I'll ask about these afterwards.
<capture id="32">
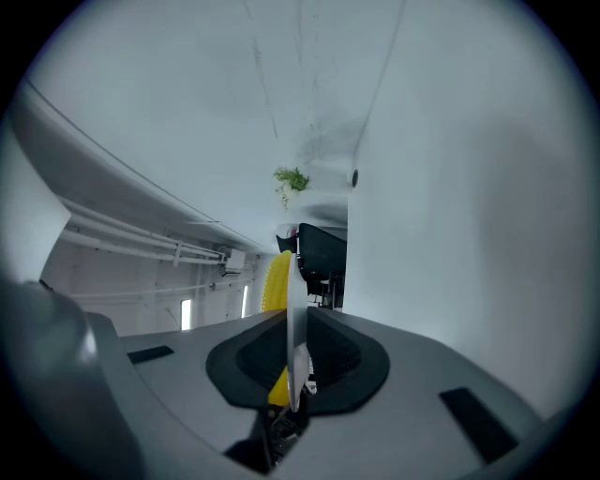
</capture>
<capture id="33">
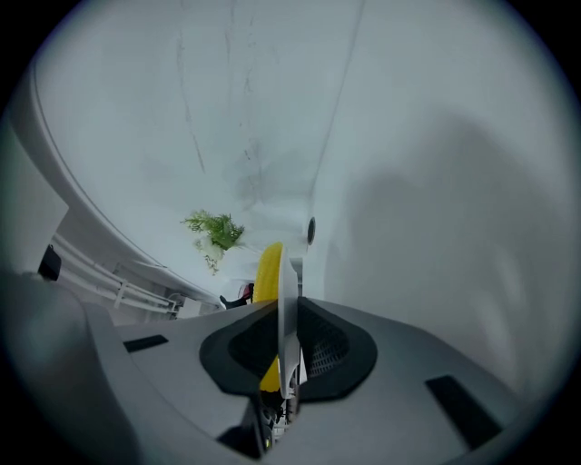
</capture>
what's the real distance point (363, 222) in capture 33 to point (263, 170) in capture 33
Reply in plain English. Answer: From point (363, 222) in capture 33 to point (263, 170) in capture 33 it is 0.30 m.
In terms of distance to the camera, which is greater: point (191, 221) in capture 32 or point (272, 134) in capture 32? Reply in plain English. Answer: Comparing how far point (191, 221) in capture 32 and point (272, 134) in capture 32 are from the camera, the farther is point (191, 221) in capture 32.
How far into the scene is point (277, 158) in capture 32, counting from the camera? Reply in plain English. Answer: The depth at point (277, 158) in capture 32 is 0.62 m.
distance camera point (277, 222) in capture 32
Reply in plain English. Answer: Point (277, 222) in capture 32 appears at a camera distance of 1.61 m.
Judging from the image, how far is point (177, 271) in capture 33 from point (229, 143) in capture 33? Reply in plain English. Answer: The Euclidean distance from point (177, 271) in capture 33 to point (229, 143) in capture 33 measures 1.72 m.
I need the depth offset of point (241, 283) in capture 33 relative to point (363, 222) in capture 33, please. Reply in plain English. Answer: The depth offset of point (241, 283) in capture 33 relative to point (363, 222) in capture 33 is 1.19 m.
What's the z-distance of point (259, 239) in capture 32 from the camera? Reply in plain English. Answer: Point (259, 239) in capture 32 lies at roughly 2.78 m from the camera.
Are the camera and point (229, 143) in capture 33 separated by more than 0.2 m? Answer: Yes
